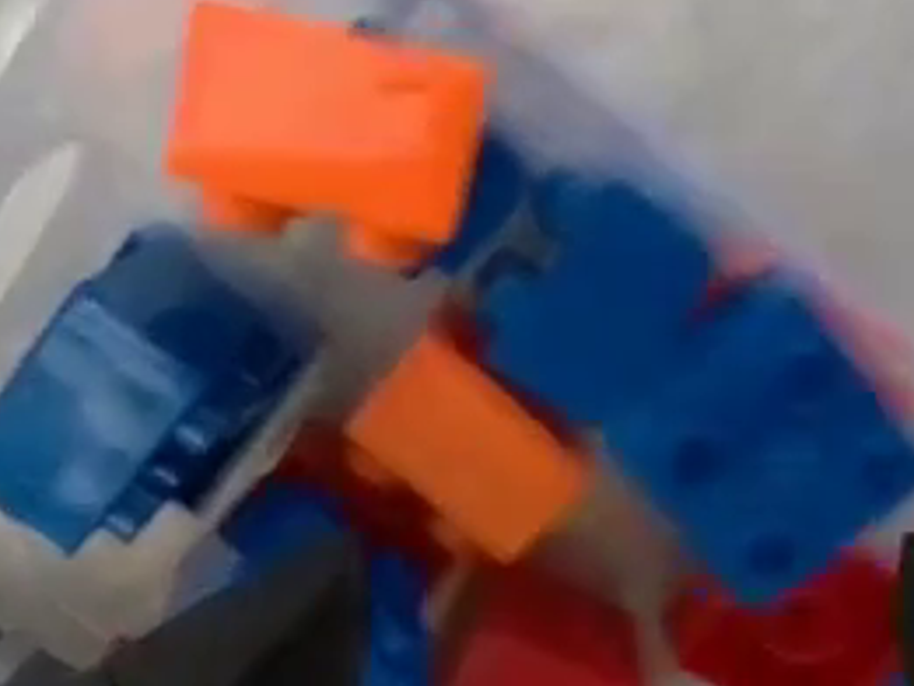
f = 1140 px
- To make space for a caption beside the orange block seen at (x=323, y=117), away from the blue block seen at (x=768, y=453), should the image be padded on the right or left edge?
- left
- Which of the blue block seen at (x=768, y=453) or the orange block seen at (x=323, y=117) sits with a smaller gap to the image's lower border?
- the blue block
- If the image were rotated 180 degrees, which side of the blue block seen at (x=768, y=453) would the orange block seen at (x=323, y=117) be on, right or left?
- right
